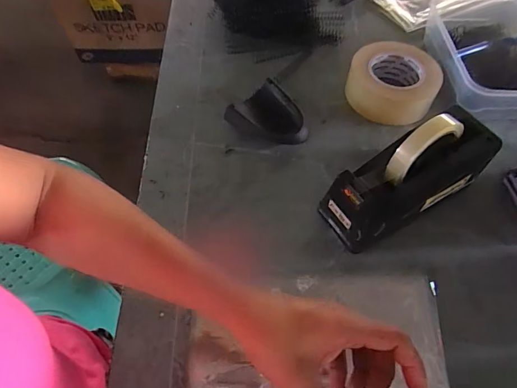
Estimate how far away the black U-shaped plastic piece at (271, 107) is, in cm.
56.1
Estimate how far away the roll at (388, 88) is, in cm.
60.5
